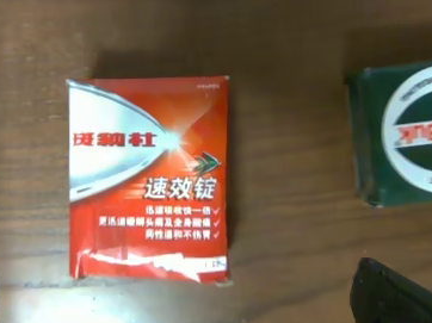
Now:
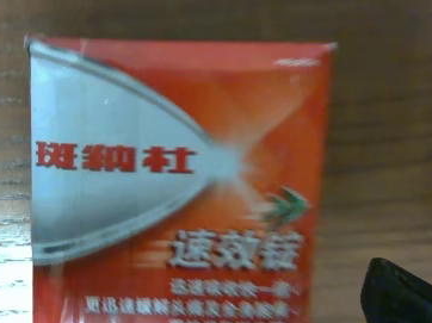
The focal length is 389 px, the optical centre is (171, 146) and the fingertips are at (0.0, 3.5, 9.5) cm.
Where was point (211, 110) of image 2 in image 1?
[164, 112]
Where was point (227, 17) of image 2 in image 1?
[183, 63]
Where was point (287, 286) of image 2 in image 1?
[209, 208]
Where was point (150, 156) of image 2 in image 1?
[132, 138]
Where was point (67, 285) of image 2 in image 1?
[89, 210]
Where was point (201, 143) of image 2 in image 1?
[159, 130]
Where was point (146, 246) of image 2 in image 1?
[131, 187]
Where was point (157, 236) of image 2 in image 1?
[137, 181]
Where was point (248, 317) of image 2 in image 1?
[188, 227]
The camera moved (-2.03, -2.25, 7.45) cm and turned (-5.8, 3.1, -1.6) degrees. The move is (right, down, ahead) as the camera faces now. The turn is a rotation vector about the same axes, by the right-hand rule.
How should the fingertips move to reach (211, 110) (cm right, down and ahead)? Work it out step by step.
Match in image 1: (164, 112)
Lens distortion: small
Without the rotation = (164, 112) rotated by (5.8, -3.1, 1.6) degrees = (144, 71)
Parallax in x = 144 - 211 = -67 px
Pixels from centre = 144 - 171 = -27 px
Depth = (focal length * move right - pixels from centre * move ahead) / parallax = (389 * (-2.03) - (-27) * 7.45) / (-67) = (-789.67 - (-201.15)) / (-67) = -588.52 / (-67) = 8.8 cm
Right of the camera = (x - centre x) * depth / focal length = (211 - 171) * 8.8 / 389 = 0.9 cm
Down from the camera = (y - centre y) * depth / focal length = (110 - 146) * 8.8 / 389 = -0.8 cm
From the fingertips = (right, down, depth) - fingertips = (0.9, -0.8, 8.8) - (0.0, 3.5, 9.5) = (0.9, -4.3, -0.7) cm
Is that point where the fingertips would close? no
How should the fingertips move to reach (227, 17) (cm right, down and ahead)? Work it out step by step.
Match in image 1: (183, 63)
Lens distortion: small
Without the rotation = (183, 63) rotated by (5.8, -3.1, 1.6) degrees = (165, 21)
Parallax in x = 165 - 227 = -62 px
Pixels from centre = 165 - 171 = -6 px
Depth = (focal length * move right - pixels from centre * move ahead) / parallax = (389 * (-2.03) - (-6) * 7.45) / (-62) = (-789.67 - (-44.7)) / (-62) = -744.97 / (-62) = 12.0 cm
Right of the camera = (x - centre x) * depth / focal length = (227 - 171) * 12.0 / 389 = 1.7 cm
Down from the camera = (y - centre y) * depth / focal length = (17 - 146) * 12.0 / 389 = -4.0 cm
From the fingertips = (right, down, depth) - fingertips = (1.7, -4.0, 12.0) - (0.0, 3.5, 9.5) = (1.7, -7.5, 2.5) cm
Is that point where the fingertips would close? no
